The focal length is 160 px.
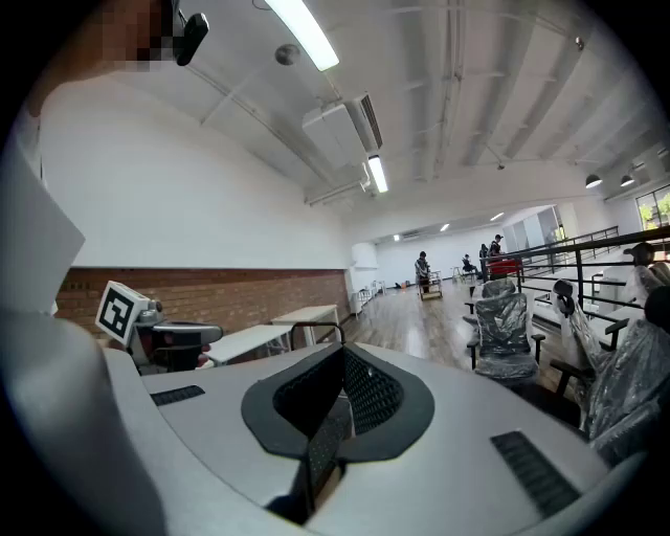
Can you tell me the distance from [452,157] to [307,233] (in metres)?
3.765

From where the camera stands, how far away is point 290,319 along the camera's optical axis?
69.30 inches

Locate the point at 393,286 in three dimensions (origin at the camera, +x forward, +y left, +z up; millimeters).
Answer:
(5848, -1857, -686)

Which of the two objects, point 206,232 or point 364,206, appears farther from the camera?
point 364,206

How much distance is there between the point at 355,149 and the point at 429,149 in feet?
6.143

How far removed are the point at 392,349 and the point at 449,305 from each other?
2.319 m

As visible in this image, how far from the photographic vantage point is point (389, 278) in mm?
5929

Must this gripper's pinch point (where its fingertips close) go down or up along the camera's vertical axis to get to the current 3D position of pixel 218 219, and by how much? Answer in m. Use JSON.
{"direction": "up", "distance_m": 0.538}

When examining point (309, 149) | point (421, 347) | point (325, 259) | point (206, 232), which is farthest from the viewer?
point (325, 259)

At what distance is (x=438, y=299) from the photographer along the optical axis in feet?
13.743

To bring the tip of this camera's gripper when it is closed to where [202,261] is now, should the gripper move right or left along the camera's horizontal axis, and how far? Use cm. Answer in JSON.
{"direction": "left", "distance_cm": 123.1}

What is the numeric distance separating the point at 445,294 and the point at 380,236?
9.502 ft

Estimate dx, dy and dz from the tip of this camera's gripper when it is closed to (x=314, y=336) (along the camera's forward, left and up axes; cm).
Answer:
(253.1, 51.4, -115.2)

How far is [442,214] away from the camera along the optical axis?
3.518 metres

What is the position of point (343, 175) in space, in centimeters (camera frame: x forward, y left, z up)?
(298.3, 0.6, 191.3)

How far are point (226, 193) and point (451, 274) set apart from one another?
6485mm

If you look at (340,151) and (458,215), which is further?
(458,215)

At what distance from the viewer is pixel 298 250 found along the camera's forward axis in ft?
8.196

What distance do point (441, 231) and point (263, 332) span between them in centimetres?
611.0

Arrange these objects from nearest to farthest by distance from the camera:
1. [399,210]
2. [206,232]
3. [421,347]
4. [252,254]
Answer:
[206,232]
[252,254]
[421,347]
[399,210]

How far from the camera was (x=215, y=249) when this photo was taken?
123.9 cm

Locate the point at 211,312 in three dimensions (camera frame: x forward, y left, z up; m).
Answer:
(1.220, 1.256, -0.421)

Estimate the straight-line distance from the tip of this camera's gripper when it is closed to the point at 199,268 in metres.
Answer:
1.595

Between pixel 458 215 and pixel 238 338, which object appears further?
pixel 458 215

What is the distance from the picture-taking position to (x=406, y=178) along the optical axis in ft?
11.576

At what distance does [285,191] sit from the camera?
7.788 feet

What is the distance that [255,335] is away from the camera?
127.3 centimetres
